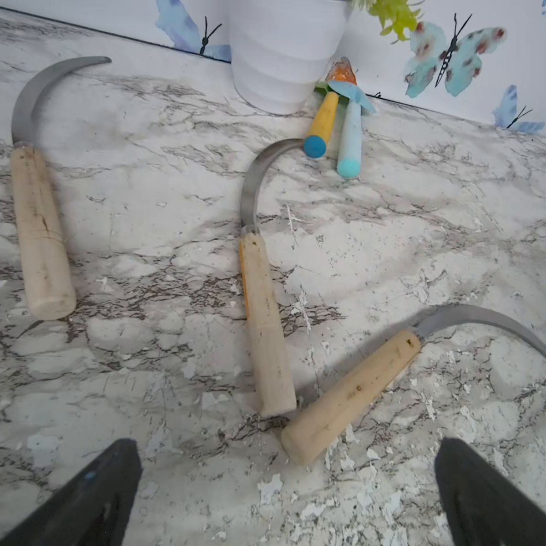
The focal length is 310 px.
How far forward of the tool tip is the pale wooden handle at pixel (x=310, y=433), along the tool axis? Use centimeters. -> 6.0 centimeters more.
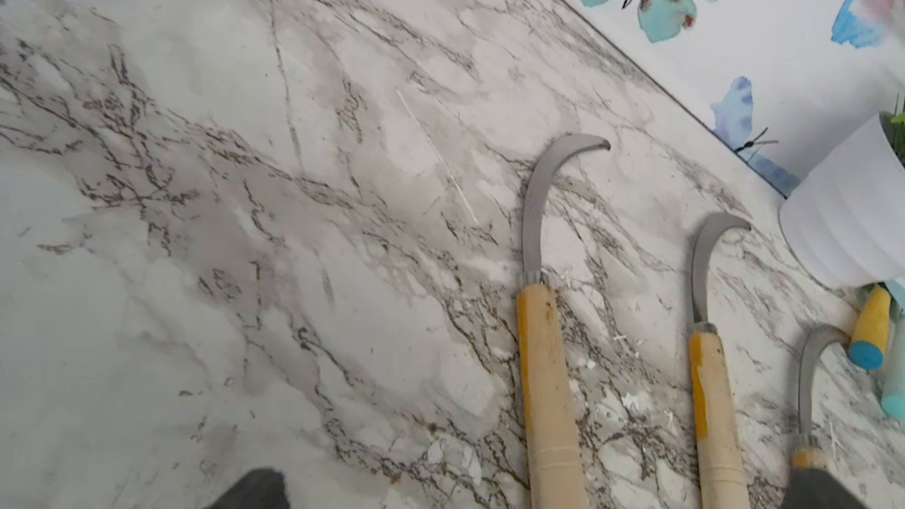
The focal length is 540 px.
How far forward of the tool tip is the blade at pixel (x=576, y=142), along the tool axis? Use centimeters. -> 29.5 centimeters more.
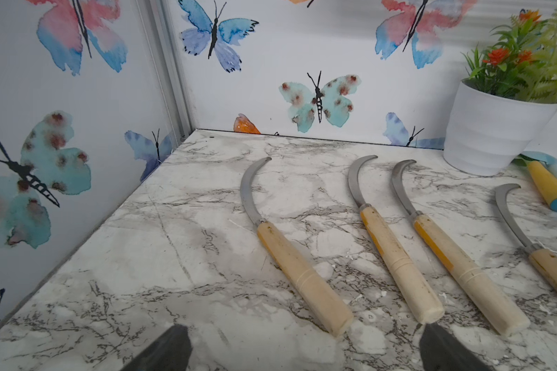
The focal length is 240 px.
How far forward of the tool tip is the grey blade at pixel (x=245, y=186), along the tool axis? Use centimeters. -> 23.1 centimeters more.
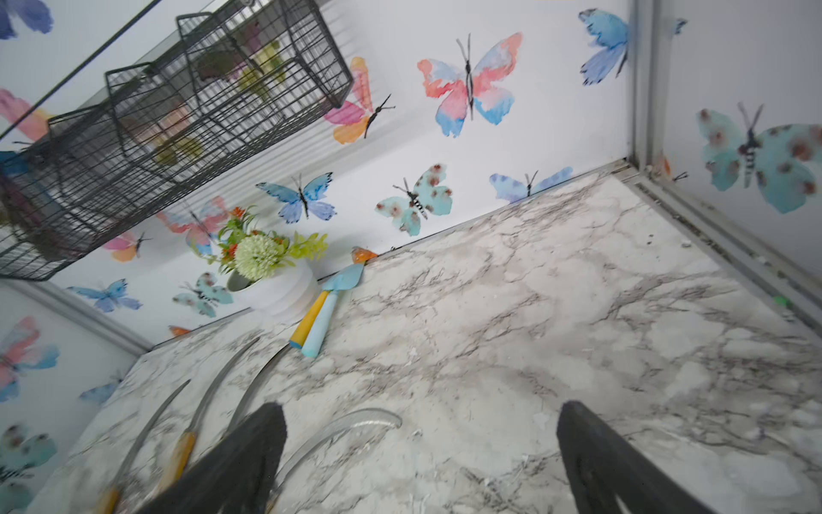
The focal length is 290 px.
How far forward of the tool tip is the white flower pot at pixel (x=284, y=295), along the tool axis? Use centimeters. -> 33.8 centimeters more.
